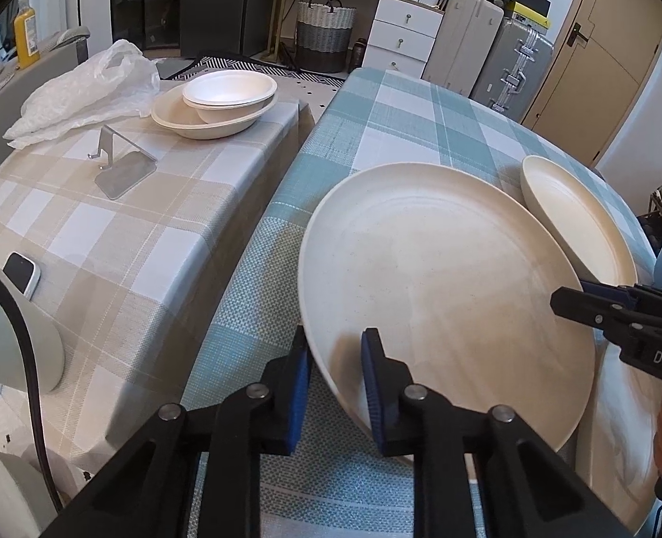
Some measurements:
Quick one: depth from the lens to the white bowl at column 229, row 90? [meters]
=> 0.395 m
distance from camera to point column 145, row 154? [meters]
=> 0.336 m
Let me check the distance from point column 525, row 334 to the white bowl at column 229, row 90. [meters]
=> 0.512 m
